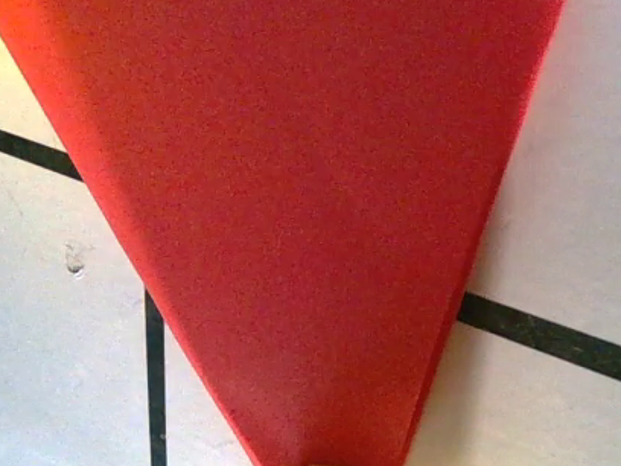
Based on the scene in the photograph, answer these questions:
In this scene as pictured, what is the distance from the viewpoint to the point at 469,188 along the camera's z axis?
0.200 ft

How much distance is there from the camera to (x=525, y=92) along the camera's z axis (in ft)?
0.18

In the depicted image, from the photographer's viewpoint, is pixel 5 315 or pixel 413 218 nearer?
pixel 413 218

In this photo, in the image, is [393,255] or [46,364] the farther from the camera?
[46,364]

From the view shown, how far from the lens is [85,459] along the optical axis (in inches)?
4.85

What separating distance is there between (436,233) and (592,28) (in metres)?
0.02

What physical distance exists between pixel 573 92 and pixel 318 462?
5.9cm

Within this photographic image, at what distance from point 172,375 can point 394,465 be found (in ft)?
0.13

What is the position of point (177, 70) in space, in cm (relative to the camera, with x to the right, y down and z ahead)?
(-1.6, -1.9, 7.2)

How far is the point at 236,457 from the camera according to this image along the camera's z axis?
9.8 centimetres

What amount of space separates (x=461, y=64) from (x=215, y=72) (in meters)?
0.03

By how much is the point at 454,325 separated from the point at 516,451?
18 millimetres

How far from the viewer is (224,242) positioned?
79 mm

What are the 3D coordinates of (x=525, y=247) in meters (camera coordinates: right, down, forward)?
(0.022, 0.002, 0.062)

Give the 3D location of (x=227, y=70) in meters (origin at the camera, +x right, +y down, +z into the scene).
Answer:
(-0.009, -0.018, 0.069)

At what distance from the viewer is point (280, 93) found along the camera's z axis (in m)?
0.07

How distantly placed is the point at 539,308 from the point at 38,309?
0.296 feet

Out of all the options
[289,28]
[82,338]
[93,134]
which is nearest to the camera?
[289,28]

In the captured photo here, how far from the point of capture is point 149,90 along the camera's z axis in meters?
0.07

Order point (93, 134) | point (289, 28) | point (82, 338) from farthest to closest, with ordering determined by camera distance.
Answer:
point (82, 338), point (93, 134), point (289, 28)

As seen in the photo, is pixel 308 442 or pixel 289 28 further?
pixel 308 442

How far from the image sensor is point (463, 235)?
0.207ft

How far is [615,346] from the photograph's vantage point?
6.1cm
